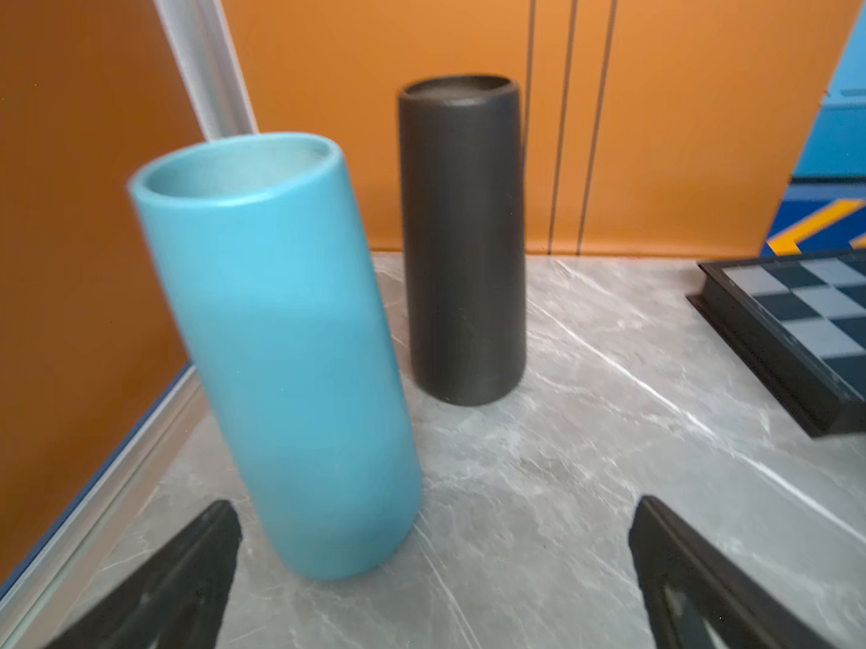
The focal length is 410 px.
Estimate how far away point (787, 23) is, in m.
0.359
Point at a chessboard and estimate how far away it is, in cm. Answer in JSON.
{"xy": [845, 325], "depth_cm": 30.7}
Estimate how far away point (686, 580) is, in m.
0.079
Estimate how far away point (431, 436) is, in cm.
30.3
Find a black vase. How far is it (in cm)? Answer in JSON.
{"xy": [459, 114], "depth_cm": 20.8}
